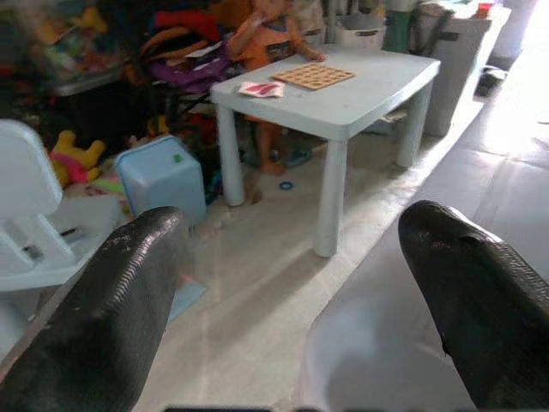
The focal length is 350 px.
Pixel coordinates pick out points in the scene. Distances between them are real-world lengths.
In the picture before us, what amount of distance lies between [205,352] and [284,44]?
41.29 inches

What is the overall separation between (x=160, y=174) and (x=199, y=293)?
353 mm

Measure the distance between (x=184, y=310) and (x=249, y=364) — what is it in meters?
0.238

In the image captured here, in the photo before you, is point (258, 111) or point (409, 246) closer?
point (409, 246)

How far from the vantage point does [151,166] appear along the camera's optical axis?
1.010 m

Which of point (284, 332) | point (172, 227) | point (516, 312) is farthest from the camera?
point (284, 332)

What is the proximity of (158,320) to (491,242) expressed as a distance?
7.3cm

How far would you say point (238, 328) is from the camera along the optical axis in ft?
2.989

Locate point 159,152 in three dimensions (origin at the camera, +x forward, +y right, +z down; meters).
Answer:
(1.052, -0.352, -0.160)

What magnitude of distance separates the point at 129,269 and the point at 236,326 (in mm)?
903

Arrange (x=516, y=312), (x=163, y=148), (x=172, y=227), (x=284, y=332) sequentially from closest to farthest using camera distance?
(x=516, y=312), (x=172, y=227), (x=284, y=332), (x=163, y=148)

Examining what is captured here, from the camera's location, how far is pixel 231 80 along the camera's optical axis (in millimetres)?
1096

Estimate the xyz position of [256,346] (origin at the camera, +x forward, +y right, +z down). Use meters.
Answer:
(0.872, -0.051, 0.350)

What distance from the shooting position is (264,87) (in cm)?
100.9

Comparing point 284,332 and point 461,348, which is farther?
point 284,332

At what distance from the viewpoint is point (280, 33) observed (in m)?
1.245

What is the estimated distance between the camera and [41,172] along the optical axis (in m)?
0.561

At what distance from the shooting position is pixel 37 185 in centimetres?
57.6

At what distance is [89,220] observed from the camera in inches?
33.53

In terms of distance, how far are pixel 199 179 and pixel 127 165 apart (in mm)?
209

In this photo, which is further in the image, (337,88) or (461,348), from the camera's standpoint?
(337,88)

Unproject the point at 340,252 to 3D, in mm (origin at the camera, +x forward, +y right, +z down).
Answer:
(1096, 200, 147)

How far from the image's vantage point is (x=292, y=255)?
1.095 m
